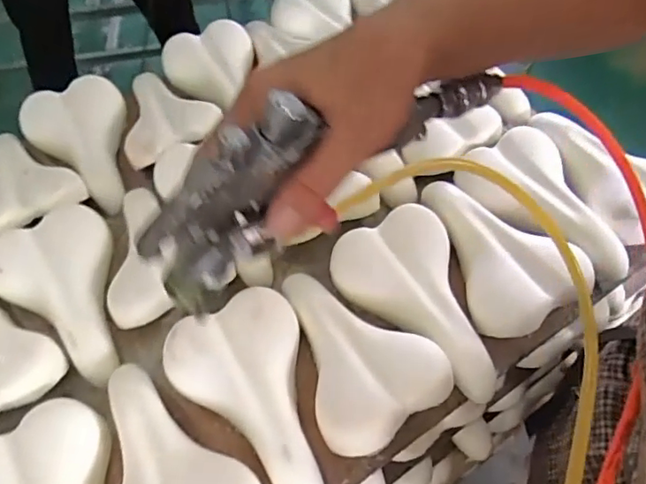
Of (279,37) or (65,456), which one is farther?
(279,37)

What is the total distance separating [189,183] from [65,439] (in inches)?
19.22

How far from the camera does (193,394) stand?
2.078ft

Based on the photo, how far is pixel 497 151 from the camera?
0.754m

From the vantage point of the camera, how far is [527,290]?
2.222ft

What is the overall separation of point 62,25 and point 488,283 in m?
1.210

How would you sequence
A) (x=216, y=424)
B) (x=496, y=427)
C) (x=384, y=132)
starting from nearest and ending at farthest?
(x=384, y=132)
(x=216, y=424)
(x=496, y=427)

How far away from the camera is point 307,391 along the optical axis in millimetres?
672

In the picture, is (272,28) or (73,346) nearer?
(73,346)

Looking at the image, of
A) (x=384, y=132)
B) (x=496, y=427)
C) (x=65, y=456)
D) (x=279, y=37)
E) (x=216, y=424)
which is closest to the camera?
(x=384, y=132)

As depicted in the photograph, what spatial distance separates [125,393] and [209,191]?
490 mm

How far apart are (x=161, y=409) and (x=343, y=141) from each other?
48.0cm

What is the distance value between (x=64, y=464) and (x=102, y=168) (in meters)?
0.455

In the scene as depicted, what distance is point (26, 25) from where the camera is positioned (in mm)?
1353

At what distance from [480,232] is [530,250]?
67 millimetres

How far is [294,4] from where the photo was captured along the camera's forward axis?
1028 millimetres

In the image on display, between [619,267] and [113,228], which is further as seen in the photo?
[113,228]

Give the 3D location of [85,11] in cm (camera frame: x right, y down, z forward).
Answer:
(-70.7, -68.5, 169.0)

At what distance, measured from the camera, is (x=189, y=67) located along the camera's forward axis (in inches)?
36.29

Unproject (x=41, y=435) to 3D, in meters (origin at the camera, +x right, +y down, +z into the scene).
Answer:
(-0.300, 0.207, 0.607)

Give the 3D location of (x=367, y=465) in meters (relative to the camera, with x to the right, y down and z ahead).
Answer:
(0.050, 0.251, 0.628)

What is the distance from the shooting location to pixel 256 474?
616mm

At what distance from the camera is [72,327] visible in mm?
694
